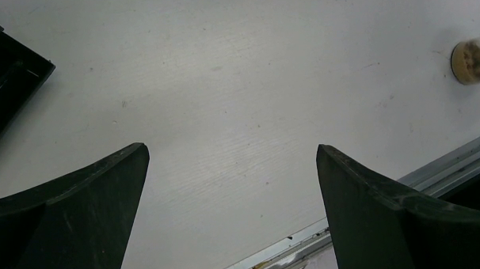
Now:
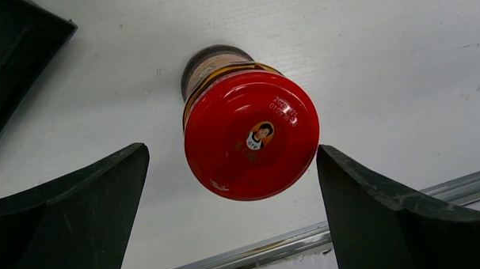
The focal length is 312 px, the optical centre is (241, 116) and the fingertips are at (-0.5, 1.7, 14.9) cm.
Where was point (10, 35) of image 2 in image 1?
out of view
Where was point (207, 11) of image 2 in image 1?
[161, 53]
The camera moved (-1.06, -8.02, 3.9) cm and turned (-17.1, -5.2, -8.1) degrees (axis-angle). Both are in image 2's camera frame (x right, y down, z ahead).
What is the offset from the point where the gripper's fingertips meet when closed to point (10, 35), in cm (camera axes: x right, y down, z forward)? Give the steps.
Match in image 1: out of view, so can't triangulate
Depth by eye: about 19.1 cm
Right of the camera: about -14.4 cm
Down from the camera: about -5.0 cm
From the fingertips = (right, down, depth) - fingertips = (-14.4, -5.0, 19.1) - (-0.5, 1.7, 14.9) = (-13.9, -6.7, 4.2) cm
Would closing now pinch that exact spot? no
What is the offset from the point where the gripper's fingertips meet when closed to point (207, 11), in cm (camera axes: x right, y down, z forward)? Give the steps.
Match in image 1: (161, 53)
Lens distortion: small
With the camera's turn undone = (161, 53) rotated by (17.1, 5.2, 8.1) degrees = (201, -61)
Shift in y = -61 - 11 = -72 px
Pixels from centre = -61 - 116 = -177 px
Depth = (focal length * move down - pixels from centre * move ahead) / shift = (312 * (-8.02) - (-177) * 3.9) / (-72) = (-2502.24 - (-690.3)) / (-72) = -1811.94 / (-72) = 25.2 cm
Right of the camera = (x - centre x) * depth / focal length = (207 - 241) * 25.2 / 312 = -2.7 cm
Down from the camera = (y - centre y) * depth / focal length = (11 - 116) * 25.2 / 312 = -8.5 cm
From the fingertips = (right, down, depth) - fingertips = (-2.7, -8.5, 25.2) - (-0.5, 1.7, 14.9) = (-2.2, -10.2, 10.3) cm
Would closing now pinch that exact spot? no
